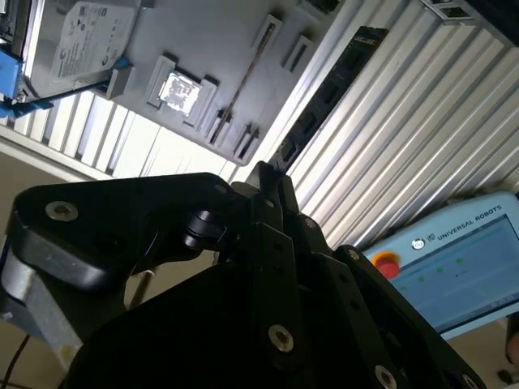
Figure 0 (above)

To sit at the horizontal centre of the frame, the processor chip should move right.
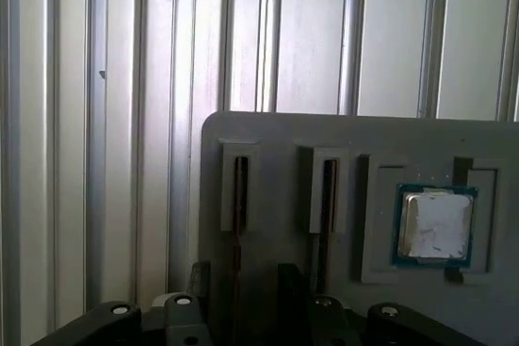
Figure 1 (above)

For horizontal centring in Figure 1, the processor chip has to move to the left.
